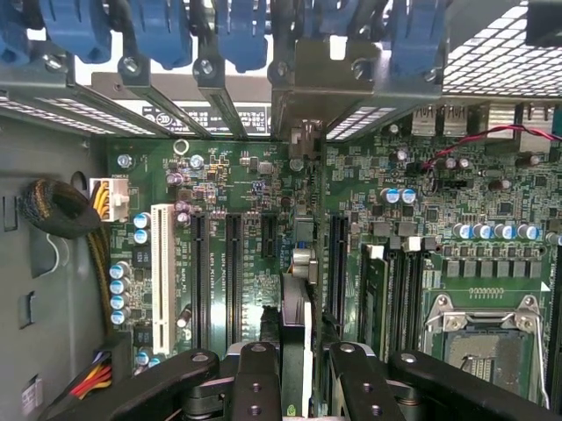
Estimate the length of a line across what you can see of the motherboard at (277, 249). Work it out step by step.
Actual span ~ 27.4 cm
Edges: (111, 234), (555, 275)
Apparent span = sqrt((555 - 111)**2 + (275 - 234)**2) = 446 px
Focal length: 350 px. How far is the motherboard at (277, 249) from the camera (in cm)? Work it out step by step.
Distance = focal length * actual span / apparent span = 350 * 27.4 / 446 = 21.5 cm
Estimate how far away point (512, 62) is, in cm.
12.2
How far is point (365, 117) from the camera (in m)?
0.13
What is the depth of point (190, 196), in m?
0.20
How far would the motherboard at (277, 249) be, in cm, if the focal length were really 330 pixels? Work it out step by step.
Distance = focal length * actual span / apparent span = 330 * 27.4 / 446 = 20.3 cm
